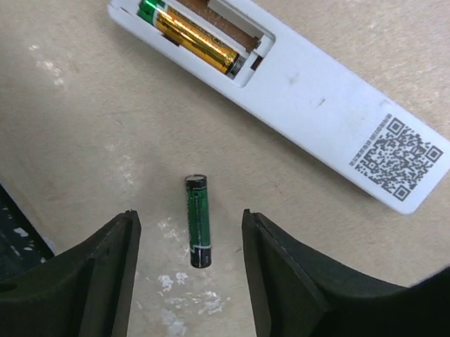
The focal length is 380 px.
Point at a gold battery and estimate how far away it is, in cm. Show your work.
Position in the image: (179, 28)
Opposite edges: (141, 3), (239, 68)
Span in pixels = √((239 − 141)² + (68 − 3)²) = 118 px
True span ≈ 4.5 cm
Depth = focal length × true span ÷ span in pixels = 380 × 4.5 ÷ 118 = 14.5 cm
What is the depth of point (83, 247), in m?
0.100
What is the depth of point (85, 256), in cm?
9.2
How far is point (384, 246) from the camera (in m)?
0.180
